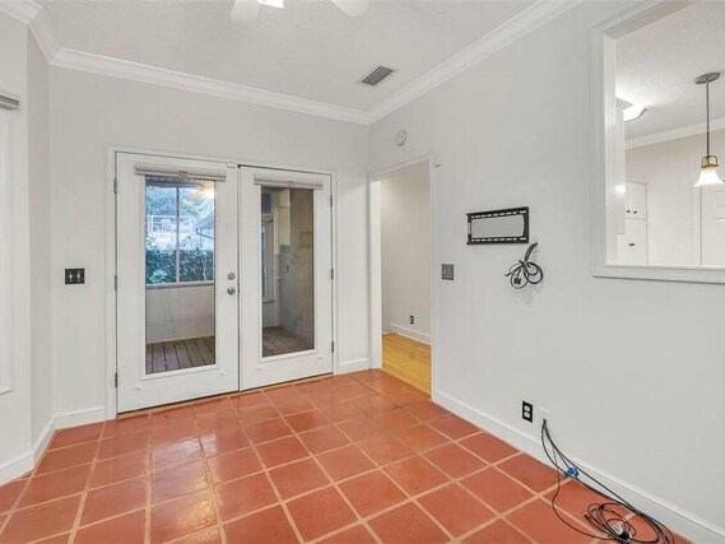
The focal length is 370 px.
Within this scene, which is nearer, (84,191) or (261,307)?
(84,191)

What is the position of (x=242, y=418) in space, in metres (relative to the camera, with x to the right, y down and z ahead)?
(-0.93, 1.13, 2.79)

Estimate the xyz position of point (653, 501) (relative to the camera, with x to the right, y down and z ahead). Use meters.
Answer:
(1.38, 1.09, 1.79)

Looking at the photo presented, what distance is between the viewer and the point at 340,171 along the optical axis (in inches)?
147

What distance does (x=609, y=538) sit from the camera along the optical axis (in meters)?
1.67

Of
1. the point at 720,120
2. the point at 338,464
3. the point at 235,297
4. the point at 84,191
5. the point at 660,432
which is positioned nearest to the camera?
the point at 660,432

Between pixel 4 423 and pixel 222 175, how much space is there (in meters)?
2.17

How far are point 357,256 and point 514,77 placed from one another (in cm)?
210

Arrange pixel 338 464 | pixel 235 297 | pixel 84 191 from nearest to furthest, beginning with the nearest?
1. pixel 338 464
2. pixel 84 191
3. pixel 235 297

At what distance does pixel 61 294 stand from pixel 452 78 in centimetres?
332

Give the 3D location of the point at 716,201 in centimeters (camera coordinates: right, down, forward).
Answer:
(402, -80, 432)

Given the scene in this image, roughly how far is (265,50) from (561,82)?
6.41 ft

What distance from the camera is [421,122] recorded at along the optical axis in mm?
3174

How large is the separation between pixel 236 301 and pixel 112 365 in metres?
1.03

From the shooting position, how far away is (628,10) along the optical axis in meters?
1.81

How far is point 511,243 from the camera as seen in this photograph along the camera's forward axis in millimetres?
2436

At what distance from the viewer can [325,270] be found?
3681 mm

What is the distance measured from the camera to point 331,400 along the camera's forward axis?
123 inches

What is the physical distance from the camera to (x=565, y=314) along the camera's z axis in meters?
2.15

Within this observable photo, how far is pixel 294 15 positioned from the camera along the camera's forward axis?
2.25 m

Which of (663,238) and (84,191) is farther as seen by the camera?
(663,238)

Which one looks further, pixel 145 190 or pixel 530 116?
pixel 145 190

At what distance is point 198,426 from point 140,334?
0.87m
